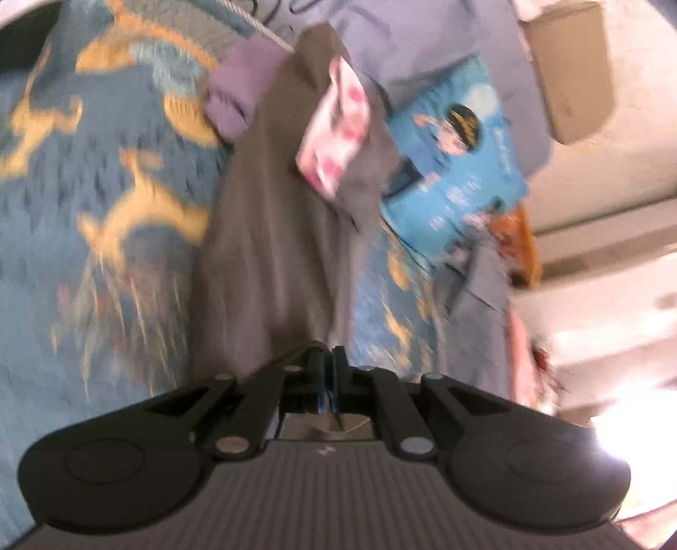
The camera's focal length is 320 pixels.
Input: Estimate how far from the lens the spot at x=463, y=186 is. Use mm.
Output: 566 millimetres.
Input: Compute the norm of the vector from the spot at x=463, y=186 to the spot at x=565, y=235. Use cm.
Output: 80.3 centimetres.
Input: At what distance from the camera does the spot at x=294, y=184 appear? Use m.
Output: 0.271 metres.
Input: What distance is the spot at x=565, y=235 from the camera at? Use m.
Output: 0.979 metres.
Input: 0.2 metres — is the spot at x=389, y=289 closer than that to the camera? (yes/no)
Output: No.
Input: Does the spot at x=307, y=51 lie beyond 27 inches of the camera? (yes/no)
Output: No.
